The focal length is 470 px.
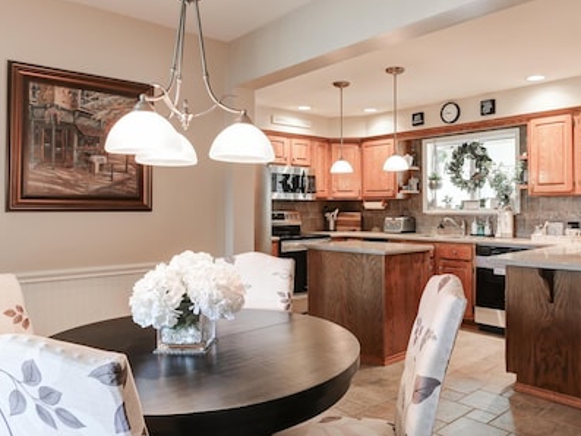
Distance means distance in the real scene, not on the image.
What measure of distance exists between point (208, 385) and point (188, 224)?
7.40 feet

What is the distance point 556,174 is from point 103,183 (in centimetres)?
406

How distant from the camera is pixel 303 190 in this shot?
19.3ft

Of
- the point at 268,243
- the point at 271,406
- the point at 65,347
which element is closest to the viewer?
the point at 65,347

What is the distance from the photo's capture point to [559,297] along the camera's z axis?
289 centimetres

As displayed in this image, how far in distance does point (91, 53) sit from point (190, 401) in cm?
255

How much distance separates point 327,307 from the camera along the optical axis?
411 centimetres

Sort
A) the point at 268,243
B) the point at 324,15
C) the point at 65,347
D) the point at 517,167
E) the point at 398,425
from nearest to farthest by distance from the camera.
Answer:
1. the point at 65,347
2. the point at 398,425
3. the point at 324,15
4. the point at 268,243
5. the point at 517,167

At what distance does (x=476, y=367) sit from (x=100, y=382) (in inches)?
137

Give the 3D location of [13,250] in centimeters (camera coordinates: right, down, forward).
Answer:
(-155, 18, 277)

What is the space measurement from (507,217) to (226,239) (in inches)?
126

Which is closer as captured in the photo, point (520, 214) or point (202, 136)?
point (202, 136)

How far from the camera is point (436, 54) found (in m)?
3.73

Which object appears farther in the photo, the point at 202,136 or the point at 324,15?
the point at 202,136

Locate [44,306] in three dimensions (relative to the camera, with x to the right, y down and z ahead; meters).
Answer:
(-1.41, 0.51, 2.84)

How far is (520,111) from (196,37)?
336 centimetres

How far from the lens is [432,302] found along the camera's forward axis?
150 centimetres

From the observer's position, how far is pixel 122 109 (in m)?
3.12

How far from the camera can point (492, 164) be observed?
5296mm

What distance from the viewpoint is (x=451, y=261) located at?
491 centimetres

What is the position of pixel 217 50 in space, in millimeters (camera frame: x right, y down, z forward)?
(-539, -1252, 3561)

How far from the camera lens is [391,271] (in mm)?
3676

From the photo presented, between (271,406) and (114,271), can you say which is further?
(114,271)
